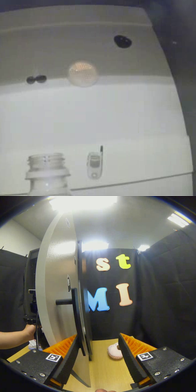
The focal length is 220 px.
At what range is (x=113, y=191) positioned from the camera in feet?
1.110

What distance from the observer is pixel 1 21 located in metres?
0.460

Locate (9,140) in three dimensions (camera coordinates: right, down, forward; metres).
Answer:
(-0.154, 0.081, 0.341)

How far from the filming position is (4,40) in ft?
1.421

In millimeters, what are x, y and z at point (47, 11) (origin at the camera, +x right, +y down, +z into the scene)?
(-107, -250, 487)

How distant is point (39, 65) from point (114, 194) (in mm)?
313

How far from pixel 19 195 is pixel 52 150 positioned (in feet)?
0.350

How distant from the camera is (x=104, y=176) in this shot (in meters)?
0.346

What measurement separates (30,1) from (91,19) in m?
0.154

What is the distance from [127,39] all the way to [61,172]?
1.400 feet

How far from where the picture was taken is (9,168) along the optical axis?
0.320 m

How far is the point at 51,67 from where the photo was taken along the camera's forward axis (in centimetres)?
41.8

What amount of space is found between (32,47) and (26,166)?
0.276 meters

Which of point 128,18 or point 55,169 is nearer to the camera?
point 55,169

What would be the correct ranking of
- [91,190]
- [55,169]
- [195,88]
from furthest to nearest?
[195,88]
[91,190]
[55,169]

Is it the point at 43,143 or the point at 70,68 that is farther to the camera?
the point at 70,68

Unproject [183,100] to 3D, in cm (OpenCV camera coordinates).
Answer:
(17.6, -0.3, 42.3)

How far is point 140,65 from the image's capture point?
1.496ft

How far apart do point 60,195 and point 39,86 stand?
0.311 meters

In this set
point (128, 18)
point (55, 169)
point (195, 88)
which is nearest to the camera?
point (55, 169)

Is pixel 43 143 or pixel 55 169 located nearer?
pixel 55 169

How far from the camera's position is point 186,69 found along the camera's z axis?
1.329 feet

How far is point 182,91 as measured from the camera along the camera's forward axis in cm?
42.4
